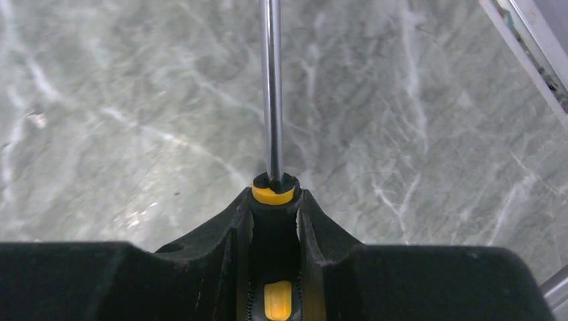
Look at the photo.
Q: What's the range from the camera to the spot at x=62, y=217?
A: Somewhere near 16.1 centimeters.
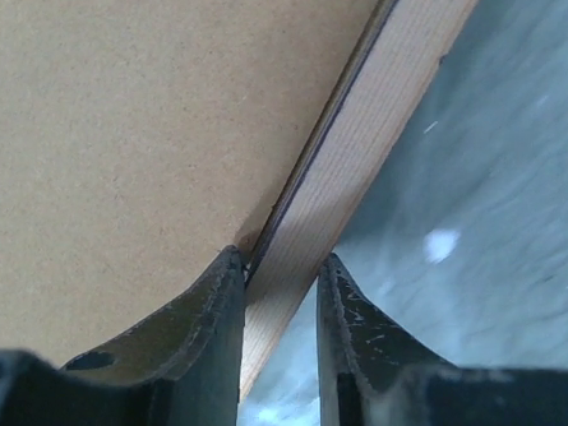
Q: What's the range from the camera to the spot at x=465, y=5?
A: Somewhere near 11.3 centimeters.
